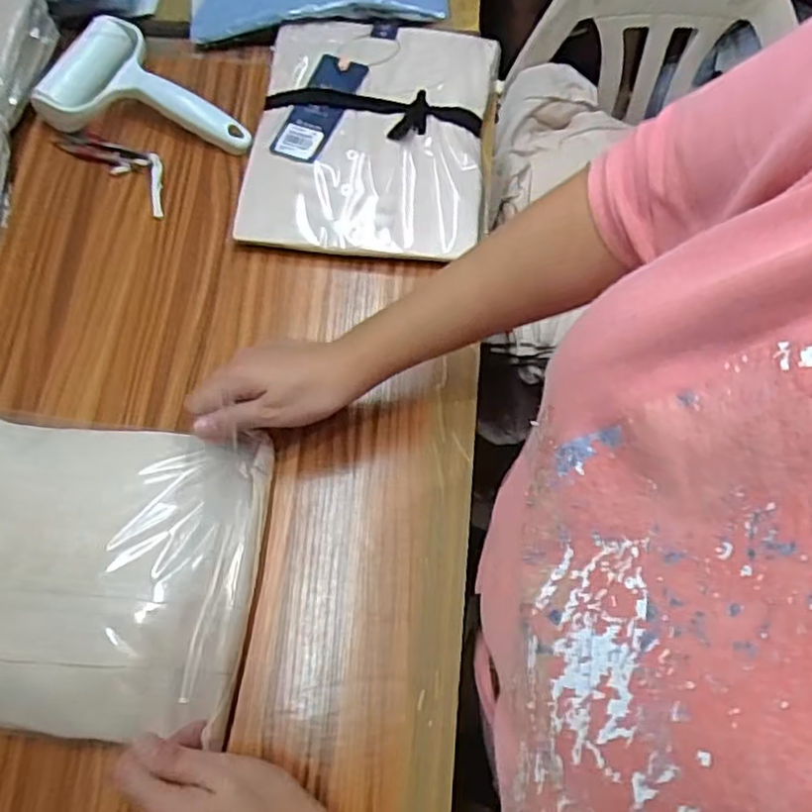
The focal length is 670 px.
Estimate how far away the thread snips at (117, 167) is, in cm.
60.2
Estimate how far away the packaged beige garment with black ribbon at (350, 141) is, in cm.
60.7
